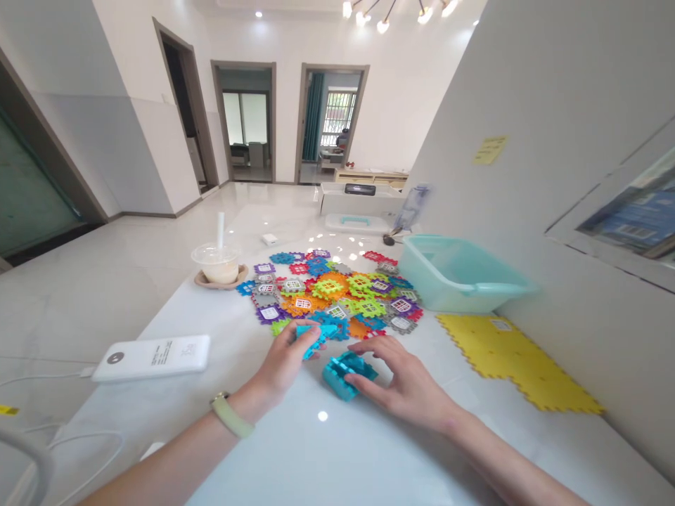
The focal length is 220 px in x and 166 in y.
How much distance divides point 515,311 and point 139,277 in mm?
2085

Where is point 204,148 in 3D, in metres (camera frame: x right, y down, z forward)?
(-2.015, -2.111, 2.969)

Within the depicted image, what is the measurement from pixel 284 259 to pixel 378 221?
0.535m

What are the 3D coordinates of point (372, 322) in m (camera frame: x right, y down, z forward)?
(0.062, 0.176, 0.445)

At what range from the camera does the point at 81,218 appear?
6.238 ft

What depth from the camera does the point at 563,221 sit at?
0.463 metres

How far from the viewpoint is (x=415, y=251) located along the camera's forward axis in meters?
0.535

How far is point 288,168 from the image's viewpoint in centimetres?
391.4

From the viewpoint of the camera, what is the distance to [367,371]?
31.7cm

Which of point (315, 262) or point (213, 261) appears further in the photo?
point (315, 262)

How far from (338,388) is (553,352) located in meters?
0.403

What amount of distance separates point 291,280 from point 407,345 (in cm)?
29.0

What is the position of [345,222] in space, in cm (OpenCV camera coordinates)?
(2.6, -16.7, 91.7)

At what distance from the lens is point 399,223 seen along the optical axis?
943mm

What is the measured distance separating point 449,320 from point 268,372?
392mm

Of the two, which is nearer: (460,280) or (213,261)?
(213,261)

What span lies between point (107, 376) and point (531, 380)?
64.4 centimetres

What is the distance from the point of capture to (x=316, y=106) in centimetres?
551.0

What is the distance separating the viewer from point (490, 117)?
0.628m

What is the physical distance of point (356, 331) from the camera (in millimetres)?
421
